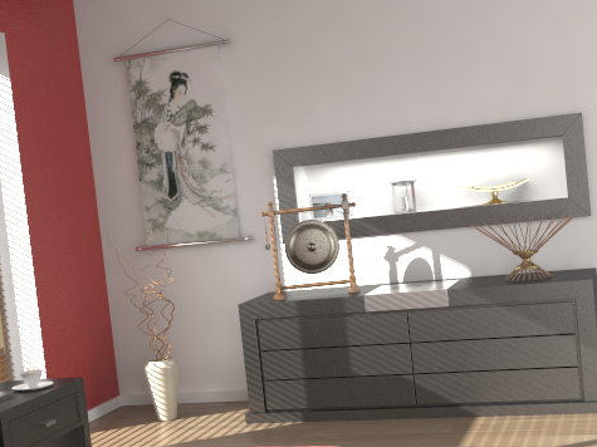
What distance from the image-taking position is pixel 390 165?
6.15m

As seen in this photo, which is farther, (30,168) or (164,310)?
(164,310)

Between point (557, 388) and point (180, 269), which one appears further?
point (180, 269)

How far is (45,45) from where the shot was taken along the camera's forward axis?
599 cm

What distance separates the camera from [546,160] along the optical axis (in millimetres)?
5913

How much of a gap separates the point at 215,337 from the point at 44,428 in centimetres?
178

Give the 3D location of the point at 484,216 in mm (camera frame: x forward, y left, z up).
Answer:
(5755, -943, 33)

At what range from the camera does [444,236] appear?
5838mm

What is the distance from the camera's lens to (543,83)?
5.65 m

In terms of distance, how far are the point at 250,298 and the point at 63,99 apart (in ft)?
4.96

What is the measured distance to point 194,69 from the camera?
6.15 meters

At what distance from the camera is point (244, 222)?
6.14m

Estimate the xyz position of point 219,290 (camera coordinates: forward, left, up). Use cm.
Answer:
(621, 44, -38)

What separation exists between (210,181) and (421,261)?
124 centimetres

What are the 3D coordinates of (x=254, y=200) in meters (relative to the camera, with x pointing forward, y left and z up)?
(6.12, 0.24, 0.13)

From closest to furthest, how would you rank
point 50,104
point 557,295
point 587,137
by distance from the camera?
point 557,295
point 587,137
point 50,104

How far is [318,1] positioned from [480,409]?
2.28 metres

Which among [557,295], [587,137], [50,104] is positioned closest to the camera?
[557,295]

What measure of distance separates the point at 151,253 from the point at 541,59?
2358 mm

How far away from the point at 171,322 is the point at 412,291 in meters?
1.62

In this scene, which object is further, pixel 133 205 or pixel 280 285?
pixel 133 205

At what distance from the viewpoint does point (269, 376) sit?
5567 millimetres

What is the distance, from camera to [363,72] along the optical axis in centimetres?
590
